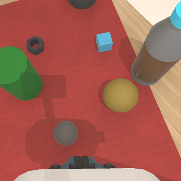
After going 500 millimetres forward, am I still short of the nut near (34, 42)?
no
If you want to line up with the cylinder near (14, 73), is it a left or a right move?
left
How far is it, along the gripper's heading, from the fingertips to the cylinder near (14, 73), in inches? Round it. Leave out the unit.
4
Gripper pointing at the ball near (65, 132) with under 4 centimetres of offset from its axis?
yes
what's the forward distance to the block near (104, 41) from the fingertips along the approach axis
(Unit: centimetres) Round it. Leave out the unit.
18
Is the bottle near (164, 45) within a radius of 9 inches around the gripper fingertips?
yes
